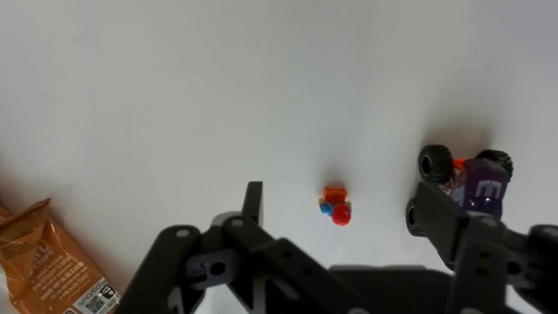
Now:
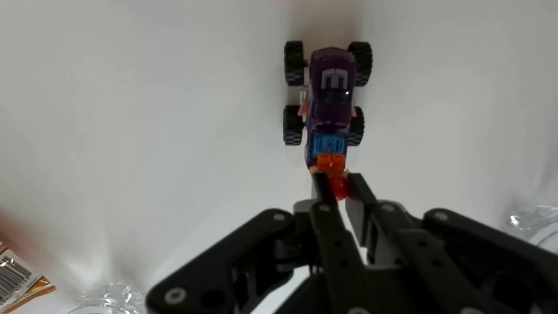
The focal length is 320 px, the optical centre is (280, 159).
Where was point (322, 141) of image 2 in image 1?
hidden
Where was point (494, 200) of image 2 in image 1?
out of view
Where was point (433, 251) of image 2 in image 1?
on the gripper
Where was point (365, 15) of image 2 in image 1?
[497, 126]
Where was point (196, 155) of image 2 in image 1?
[314, 235]
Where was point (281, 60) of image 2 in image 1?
[412, 158]
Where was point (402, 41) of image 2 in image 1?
[527, 152]
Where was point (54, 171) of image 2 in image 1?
hidden
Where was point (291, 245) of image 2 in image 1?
on the gripper
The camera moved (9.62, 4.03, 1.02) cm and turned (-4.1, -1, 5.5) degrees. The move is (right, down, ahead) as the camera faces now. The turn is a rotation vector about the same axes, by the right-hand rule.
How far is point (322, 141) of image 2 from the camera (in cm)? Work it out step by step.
Same point in image 1: hidden, so can't triangulate
Depth ≈ 18.0 cm
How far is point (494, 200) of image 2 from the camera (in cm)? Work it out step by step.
Same point in image 1: out of view, so can't triangulate
Depth ≈ 25.6 cm
